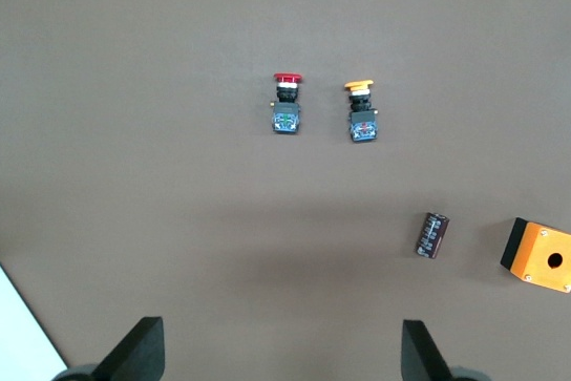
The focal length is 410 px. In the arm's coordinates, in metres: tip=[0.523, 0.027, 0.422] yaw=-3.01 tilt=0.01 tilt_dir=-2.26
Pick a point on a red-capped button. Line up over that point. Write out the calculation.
Red-capped button: at (283, 76)
Where the gripper would land: (301, 191)
Gap right in the image ≈ -0.018 m
Gap up in the image ≈ 0.159 m
Image right, in the arm's axes = (cos(yaw), sin(yaw)) = (cos(-3.01), sin(-3.01)) = (-0.991, -0.131)
Image up, in the arm's axes = (-sin(yaw), cos(yaw)) = (0.131, -0.991)
Move = gap right * image right + gap up * image up = -0.018 * (-0.991, -0.131) + 0.159 * (0.131, -0.991) = (0.039, -0.155) m
New position = tip + move = (0.523, 0.027) + (0.039, -0.155) = (0.562, -0.128) m
Length of the move = sqrt(0.039^2 + (-0.155)^2) = 0.160 m
Already lined up (within 0.02 m)? 0.160 >= 0.02, so no
